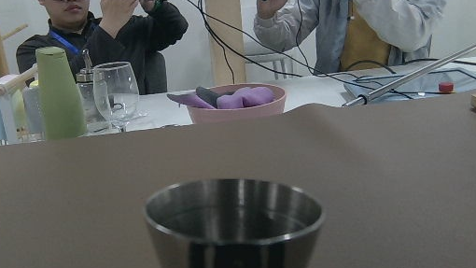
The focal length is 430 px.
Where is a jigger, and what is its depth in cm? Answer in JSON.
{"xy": [239, 263], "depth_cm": 15.6}
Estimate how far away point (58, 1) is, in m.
1.271
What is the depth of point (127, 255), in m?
0.358
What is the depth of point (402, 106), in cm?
65.0
